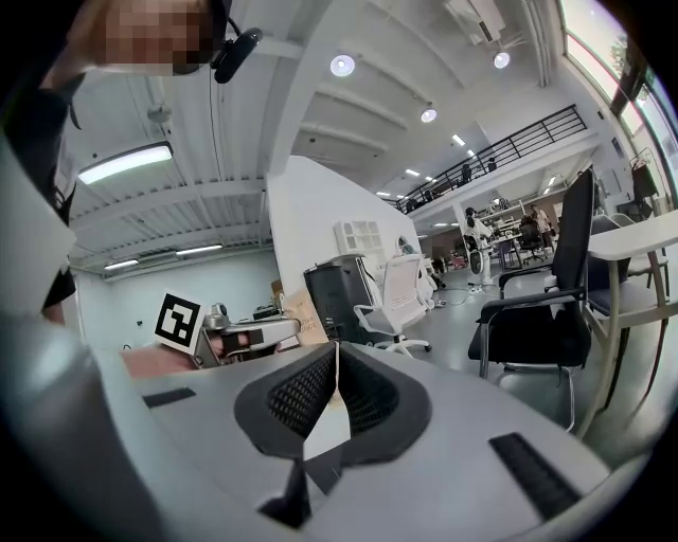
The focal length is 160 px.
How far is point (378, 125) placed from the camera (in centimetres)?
481.1

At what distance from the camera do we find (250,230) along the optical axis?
3.703 m

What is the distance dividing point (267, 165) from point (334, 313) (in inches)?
77.88

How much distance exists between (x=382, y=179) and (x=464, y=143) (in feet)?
13.259

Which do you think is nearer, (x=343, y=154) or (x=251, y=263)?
(x=251, y=263)

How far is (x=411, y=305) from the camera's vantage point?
120.2 centimetres

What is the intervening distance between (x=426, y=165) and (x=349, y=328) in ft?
26.682

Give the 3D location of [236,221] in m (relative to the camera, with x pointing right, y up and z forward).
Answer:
(-2.332, 1.014, 3.186)

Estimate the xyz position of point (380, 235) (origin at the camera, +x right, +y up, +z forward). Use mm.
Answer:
(923, 710, 3552)

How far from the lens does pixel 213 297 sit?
3749 mm

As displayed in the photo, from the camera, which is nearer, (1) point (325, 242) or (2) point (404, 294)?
(2) point (404, 294)

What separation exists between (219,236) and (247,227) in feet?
2.613

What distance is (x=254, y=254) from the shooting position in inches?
178.56

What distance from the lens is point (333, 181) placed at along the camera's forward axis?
10.891 feet

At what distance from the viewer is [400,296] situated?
1164 millimetres

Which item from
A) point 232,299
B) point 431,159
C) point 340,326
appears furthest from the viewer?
point 431,159

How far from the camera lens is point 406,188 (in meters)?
7.768

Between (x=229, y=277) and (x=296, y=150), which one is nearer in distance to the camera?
(x=229, y=277)

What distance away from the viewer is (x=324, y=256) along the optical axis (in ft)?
9.260

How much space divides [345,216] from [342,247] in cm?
72.3

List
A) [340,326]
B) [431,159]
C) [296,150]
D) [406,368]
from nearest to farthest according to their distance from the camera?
[406,368] → [340,326] → [296,150] → [431,159]

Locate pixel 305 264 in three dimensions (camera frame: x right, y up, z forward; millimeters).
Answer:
(-412, 31, 1881)

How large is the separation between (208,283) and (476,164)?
9.343 m
